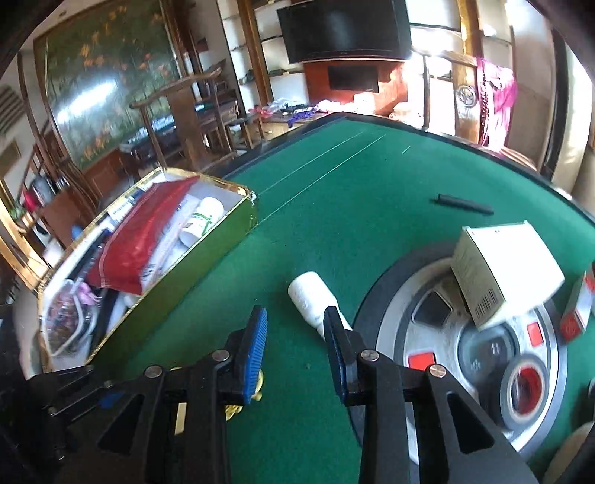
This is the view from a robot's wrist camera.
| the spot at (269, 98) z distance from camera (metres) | 2.28 |
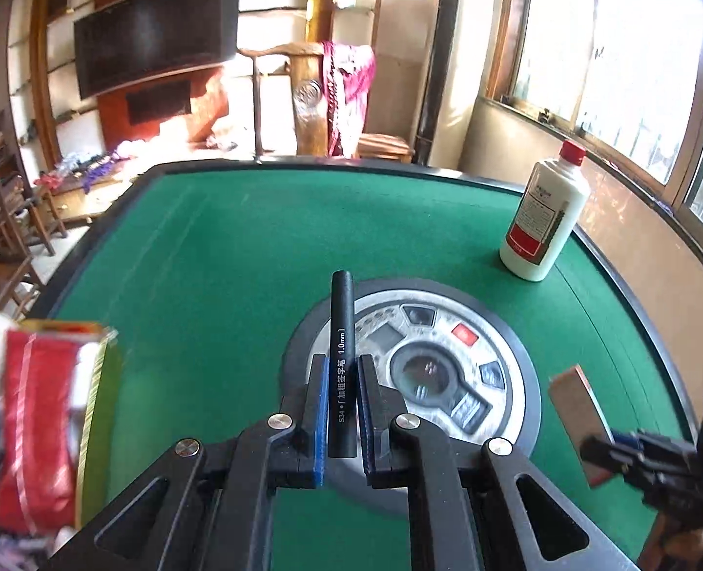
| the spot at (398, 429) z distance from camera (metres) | 0.07 |
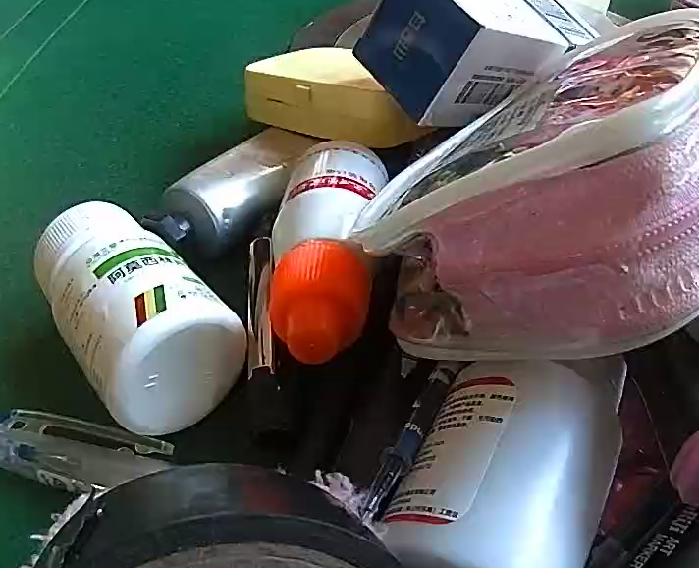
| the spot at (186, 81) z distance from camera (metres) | 0.29 |
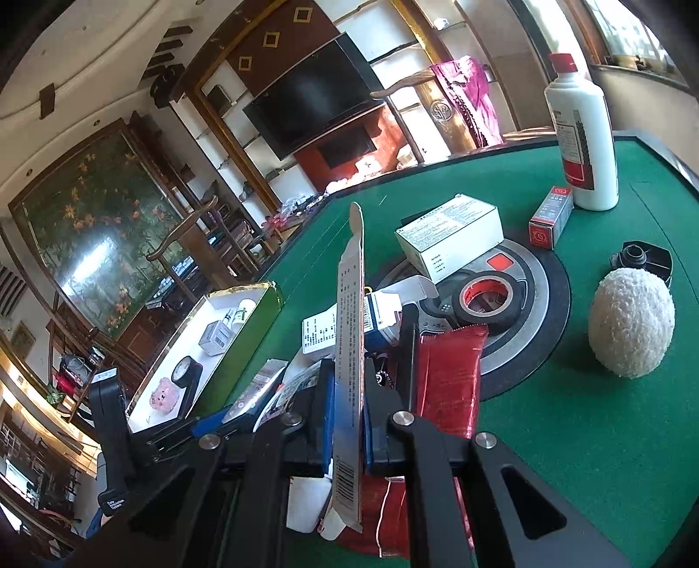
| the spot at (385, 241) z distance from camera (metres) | 0.39 |
